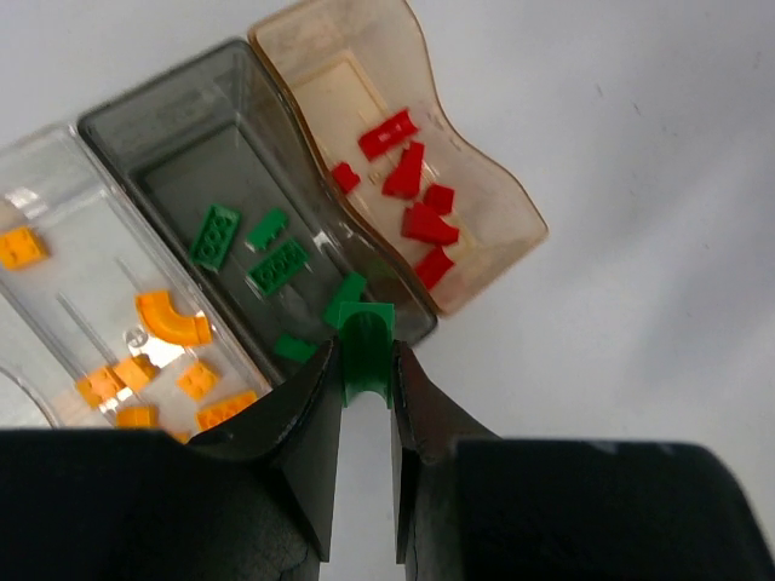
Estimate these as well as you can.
- Check whether the dark bin at (183, 134) sits less than 9.7 centimeters away from the jaw tips. True or false?
- False
- Robot, is the amber bin at (484, 159) under 20 centimeters from your finger tips? True or false?
- True
- State the distance between the gripper fingertips and the green lego at (365, 345).
- Roughly 0.7 centimeters
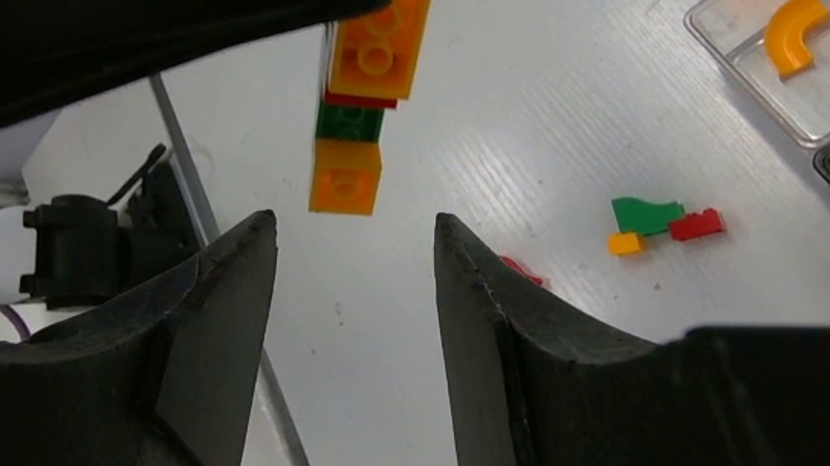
- Check whether the metal table edge rail at (202, 194) sits less than 60 centimeters away from the jaw tips. True or false?
- True
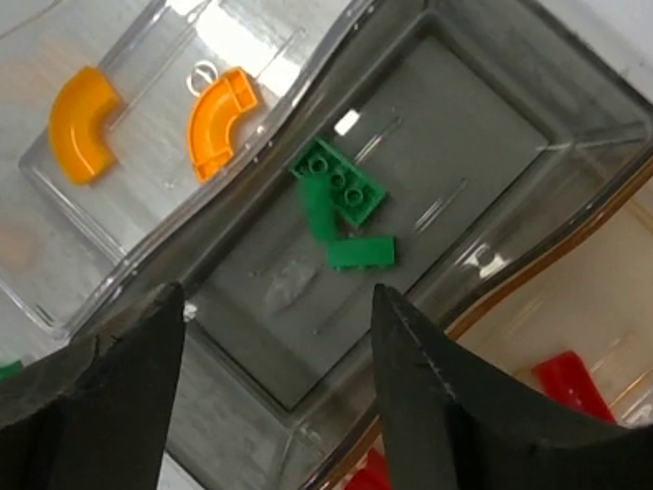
- Check whether the smoky bin at (483, 142) sits less than 20 centimeters away from the jaw tips. True or false?
- True
